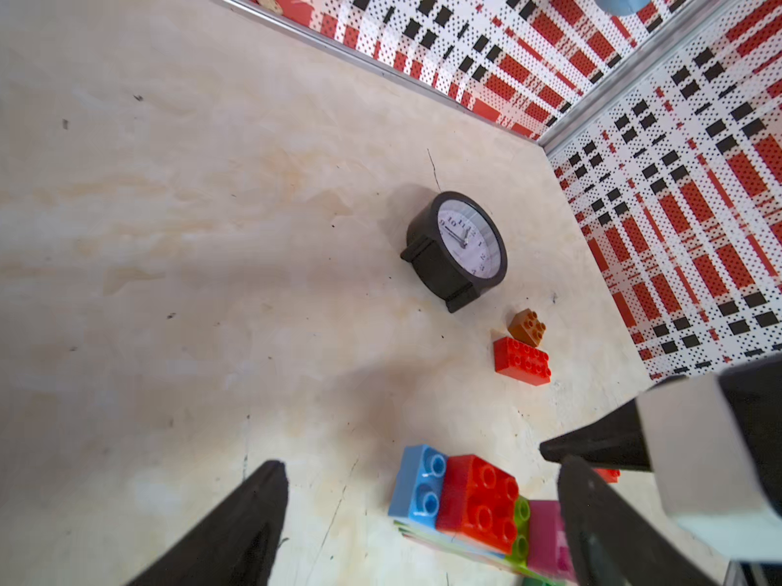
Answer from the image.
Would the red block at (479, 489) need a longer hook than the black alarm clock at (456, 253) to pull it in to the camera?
no
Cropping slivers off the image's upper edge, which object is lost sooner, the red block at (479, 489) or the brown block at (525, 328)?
the brown block
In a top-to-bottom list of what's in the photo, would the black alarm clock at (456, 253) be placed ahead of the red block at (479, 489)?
yes
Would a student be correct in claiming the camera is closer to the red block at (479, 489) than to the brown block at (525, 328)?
yes
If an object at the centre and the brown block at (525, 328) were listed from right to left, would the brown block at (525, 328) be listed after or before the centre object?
before
